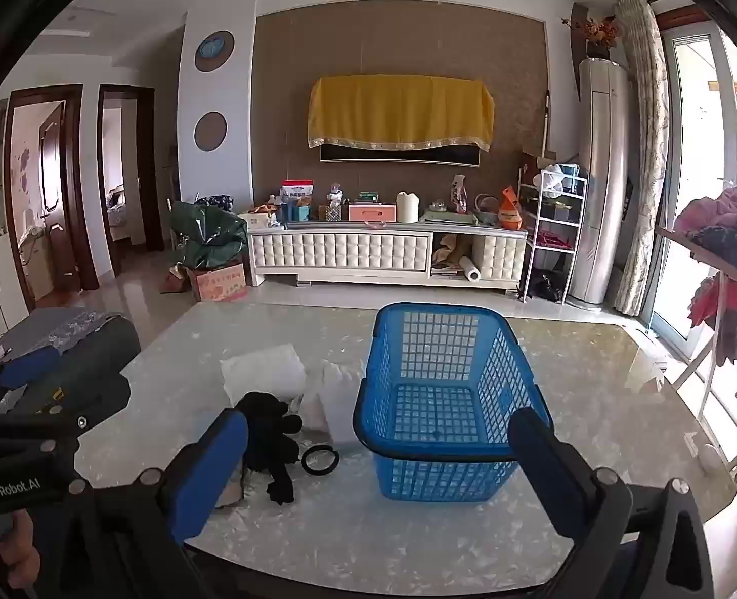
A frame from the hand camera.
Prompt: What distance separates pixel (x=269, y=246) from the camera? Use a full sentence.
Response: The camera is separated from pixel (x=269, y=246) by 71.5 in.

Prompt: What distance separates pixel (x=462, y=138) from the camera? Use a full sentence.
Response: The camera is separated from pixel (x=462, y=138) by 66.0 in.

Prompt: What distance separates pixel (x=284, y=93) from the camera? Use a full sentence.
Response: The camera is separated from pixel (x=284, y=93) by 67.6 in.

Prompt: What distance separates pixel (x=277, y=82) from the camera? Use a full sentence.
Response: The camera is separated from pixel (x=277, y=82) by 66.2 in.

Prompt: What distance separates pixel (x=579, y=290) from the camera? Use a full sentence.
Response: The camera is separated from pixel (x=579, y=290) by 66.2 in.

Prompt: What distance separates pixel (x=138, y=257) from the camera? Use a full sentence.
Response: The camera is separated from pixel (x=138, y=257) by 114.3 in.

